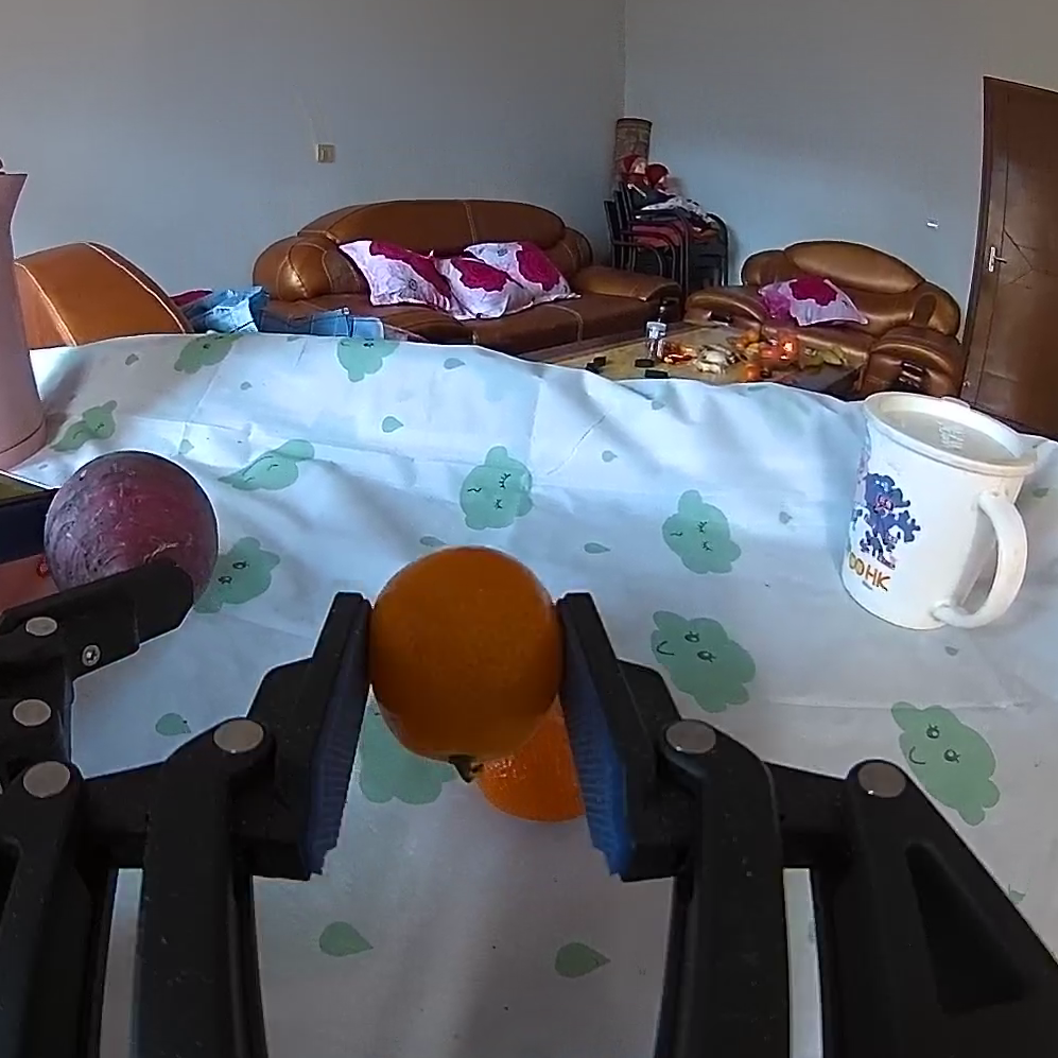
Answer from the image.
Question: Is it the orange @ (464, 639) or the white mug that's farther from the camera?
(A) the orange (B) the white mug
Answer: (B)

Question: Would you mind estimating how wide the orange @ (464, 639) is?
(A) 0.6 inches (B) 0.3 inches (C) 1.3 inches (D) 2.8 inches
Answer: (C)

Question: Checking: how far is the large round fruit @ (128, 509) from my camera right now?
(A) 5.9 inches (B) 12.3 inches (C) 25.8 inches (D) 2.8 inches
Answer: (A)

